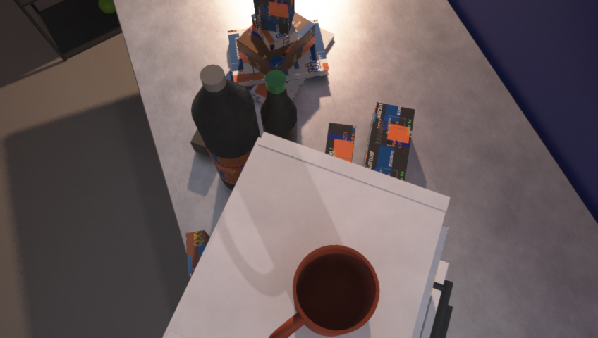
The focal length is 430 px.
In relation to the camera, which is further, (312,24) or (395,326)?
(312,24)

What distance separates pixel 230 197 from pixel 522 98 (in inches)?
26.38

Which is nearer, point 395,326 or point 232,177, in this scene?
point 395,326

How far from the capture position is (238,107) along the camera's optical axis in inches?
22.44

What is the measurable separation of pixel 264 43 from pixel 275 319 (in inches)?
21.78

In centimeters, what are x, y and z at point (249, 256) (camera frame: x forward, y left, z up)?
(45.9, 5.2, -9.4)

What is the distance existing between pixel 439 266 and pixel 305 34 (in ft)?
1.617

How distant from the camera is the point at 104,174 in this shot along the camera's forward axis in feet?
5.351

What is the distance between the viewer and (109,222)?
1.560m

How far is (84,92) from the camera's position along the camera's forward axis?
1771 mm

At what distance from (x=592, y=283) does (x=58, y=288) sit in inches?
60.18

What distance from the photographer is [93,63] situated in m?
1.825

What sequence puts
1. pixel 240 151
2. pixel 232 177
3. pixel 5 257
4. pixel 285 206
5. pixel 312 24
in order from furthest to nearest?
pixel 5 257
pixel 312 24
pixel 232 177
pixel 240 151
pixel 285 206

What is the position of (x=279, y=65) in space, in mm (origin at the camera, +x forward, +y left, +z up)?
(822, 37, 197)

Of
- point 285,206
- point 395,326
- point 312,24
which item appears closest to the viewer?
point 395,326

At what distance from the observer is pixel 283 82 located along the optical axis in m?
0.616

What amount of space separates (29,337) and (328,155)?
1413mm

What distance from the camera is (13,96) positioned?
1.766 metres

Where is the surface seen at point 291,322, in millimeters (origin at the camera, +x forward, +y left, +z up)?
(364, 6, -130)

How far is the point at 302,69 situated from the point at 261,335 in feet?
1.883

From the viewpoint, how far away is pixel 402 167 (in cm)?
74.5

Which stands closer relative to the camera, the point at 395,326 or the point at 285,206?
the point at 395,326

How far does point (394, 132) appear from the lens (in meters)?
0.772
